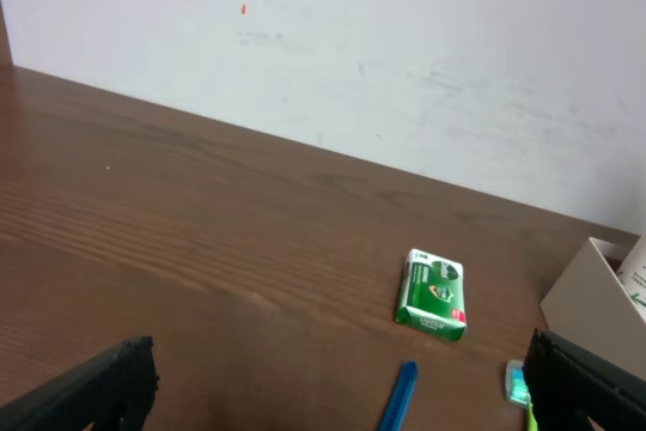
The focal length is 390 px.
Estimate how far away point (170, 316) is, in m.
0.29
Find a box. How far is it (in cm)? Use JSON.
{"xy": [591, 315], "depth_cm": 32.5}
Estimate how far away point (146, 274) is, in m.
0.32
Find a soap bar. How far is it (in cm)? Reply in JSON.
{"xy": [430, 307], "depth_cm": 33.1}
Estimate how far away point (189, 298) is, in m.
0.31
